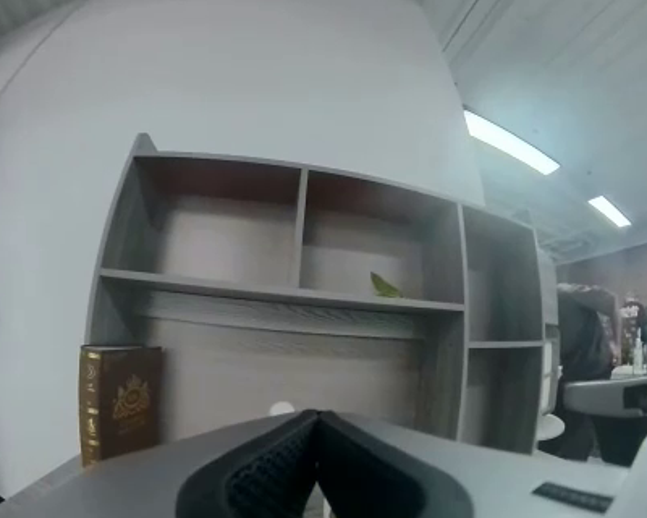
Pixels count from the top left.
Measure the spot at (209, 96) to the green sprig located at (385, 284), straight line. I need it in cm. Roughly 67.0 cm in a straight line.
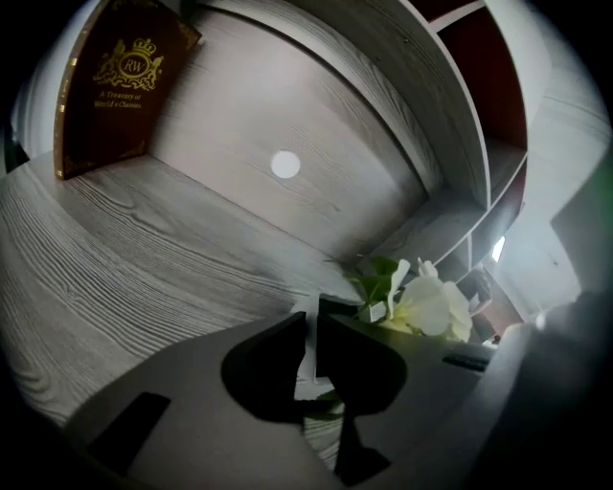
Measure the spot at (301, 232) to the spot at (418, 153), straight line. I need it in cm. Roughly 28.9 cm in a straight line.
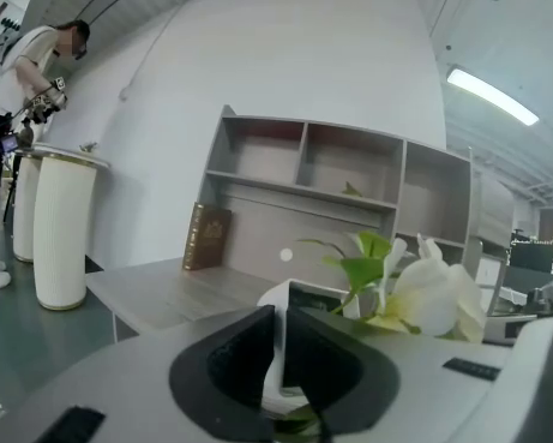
Measure the spot at (334, 179) to the spot at (337, 183), straight line. I need it in cm. Roughly 1.8 cm in a straight line.
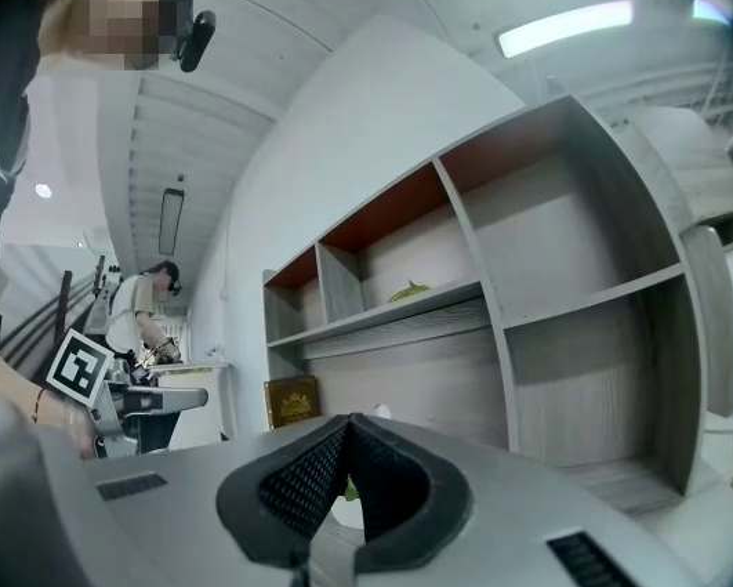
Measure the spot at (253, 148) to the spot at (224, 318), straight line. I need it in cm. Roughly 160.2 cm in a straight line.
